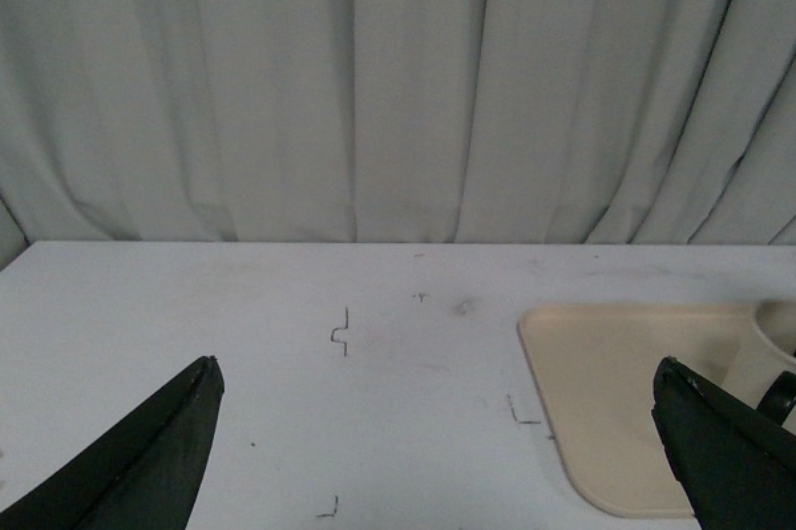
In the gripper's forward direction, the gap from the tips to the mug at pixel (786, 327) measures 24 centimetres.
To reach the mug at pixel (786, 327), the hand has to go right.
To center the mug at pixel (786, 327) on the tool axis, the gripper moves 31 centimetres to the right and 19 centimetres down.
